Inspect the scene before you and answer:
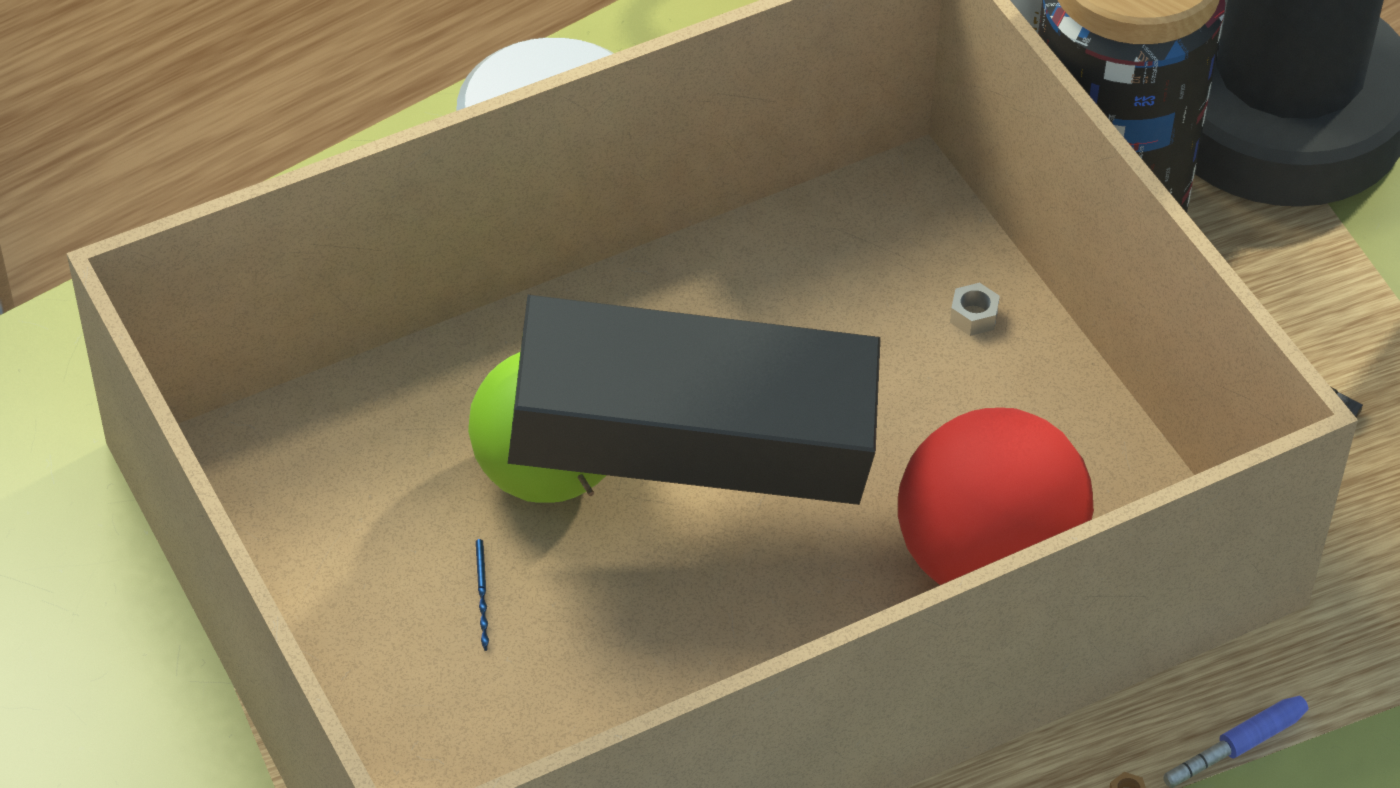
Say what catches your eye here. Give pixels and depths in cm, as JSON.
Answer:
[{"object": "block", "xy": [695, 400], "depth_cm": 127.0}]

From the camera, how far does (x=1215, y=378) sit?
1.322 m

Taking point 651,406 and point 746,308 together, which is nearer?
point 651,406

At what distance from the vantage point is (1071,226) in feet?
4.568

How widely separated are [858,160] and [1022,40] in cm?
13.5

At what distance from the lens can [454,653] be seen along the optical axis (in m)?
1.312

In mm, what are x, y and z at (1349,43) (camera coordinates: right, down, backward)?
(280, -151, -1427)

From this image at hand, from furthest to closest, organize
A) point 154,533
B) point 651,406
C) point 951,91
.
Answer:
point 951,91
point 154,533
point 651,406

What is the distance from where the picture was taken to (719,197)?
1.452 m

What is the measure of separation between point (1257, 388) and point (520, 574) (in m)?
0.303

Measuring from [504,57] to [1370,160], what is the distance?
1.267ft

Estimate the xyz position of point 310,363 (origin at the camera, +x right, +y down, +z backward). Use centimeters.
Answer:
(-16.5, -1.3, -139.7)

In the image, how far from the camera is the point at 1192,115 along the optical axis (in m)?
1.382

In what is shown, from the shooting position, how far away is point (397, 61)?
2642 mm

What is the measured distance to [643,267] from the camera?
1.441 metres

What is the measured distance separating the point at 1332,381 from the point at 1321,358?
0.043 ft

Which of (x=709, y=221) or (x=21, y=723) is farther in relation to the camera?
(x=709, y=221)

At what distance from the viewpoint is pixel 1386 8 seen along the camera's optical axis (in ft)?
8.834
